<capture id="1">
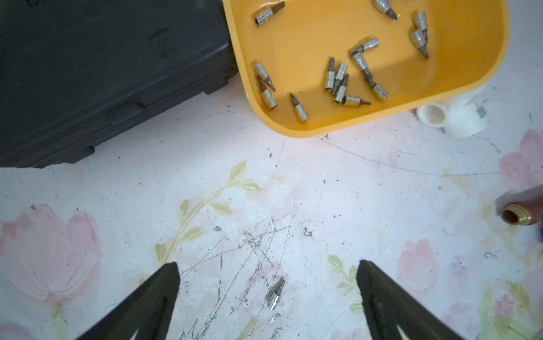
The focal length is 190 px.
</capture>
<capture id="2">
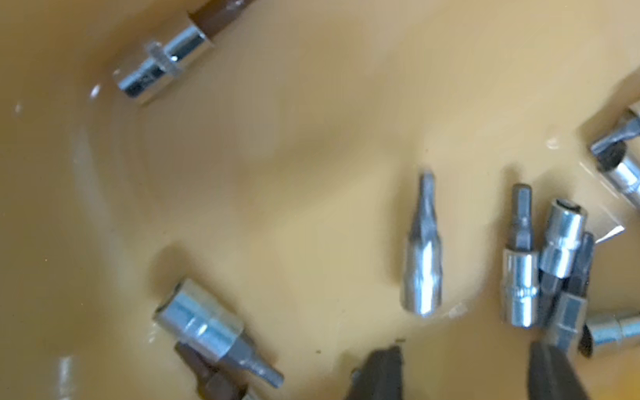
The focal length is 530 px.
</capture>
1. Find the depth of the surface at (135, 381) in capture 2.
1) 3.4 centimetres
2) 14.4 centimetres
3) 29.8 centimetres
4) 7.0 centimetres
2
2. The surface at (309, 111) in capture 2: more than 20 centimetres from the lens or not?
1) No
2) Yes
1
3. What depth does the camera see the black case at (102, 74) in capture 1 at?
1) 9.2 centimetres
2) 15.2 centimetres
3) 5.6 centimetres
2
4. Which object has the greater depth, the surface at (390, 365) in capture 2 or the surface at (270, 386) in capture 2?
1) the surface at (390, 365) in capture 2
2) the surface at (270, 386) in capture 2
2
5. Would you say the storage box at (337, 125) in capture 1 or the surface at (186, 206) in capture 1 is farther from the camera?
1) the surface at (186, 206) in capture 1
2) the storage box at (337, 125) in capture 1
1
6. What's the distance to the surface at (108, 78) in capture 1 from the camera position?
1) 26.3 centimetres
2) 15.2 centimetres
2
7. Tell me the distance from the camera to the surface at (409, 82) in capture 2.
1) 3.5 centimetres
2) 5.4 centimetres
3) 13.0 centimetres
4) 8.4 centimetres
3
